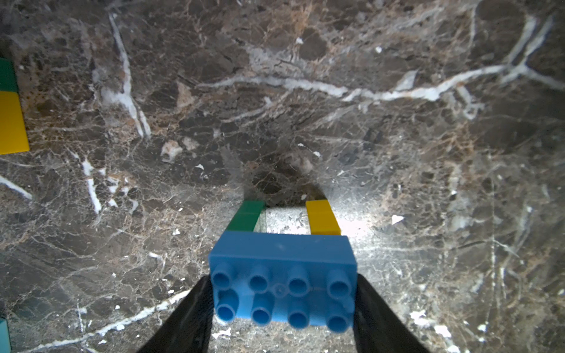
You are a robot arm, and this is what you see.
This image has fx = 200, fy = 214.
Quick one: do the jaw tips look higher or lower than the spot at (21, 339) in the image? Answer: Higher.
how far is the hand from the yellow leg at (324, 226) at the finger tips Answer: 3.6 centimeters.
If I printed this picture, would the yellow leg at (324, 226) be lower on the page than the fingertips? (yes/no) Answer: No.
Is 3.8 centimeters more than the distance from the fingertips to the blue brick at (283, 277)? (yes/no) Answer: Yes.
